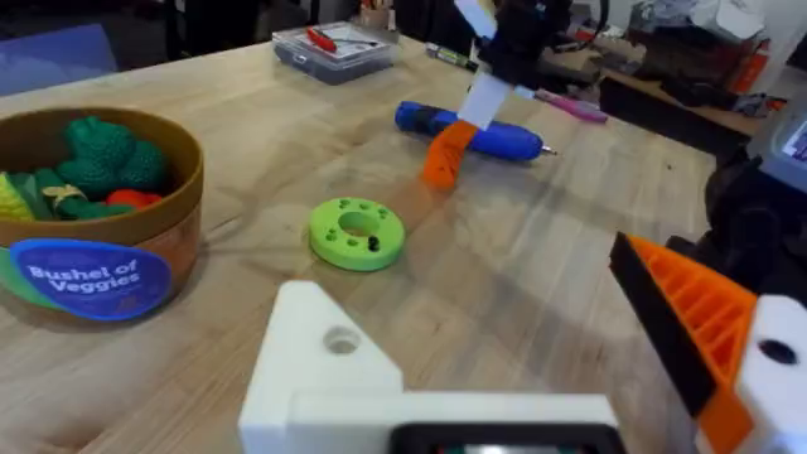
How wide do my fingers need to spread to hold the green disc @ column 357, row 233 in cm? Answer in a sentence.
My estimate is 8.6 cm.
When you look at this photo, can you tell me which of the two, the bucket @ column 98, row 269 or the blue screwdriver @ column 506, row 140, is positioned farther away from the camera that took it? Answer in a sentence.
The blue screwdriver is more distant.
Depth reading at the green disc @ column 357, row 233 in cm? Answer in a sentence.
It's roughly 43.8 cm from the lens.
